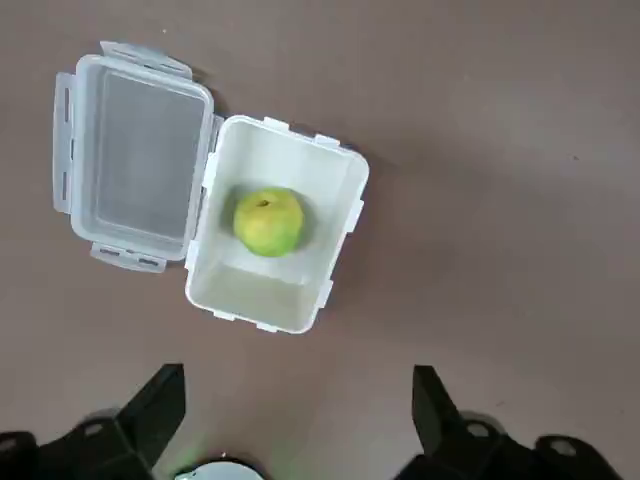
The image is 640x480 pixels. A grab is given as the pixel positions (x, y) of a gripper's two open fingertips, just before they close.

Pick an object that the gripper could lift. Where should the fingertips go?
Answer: [[231, 207], [306, 238]]

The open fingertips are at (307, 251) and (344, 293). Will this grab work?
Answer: Yes

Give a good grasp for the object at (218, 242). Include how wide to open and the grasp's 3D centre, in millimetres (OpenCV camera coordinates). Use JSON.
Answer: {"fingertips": [[311, 245], [350, 262]], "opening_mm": 49, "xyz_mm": [11, 10, 446]}

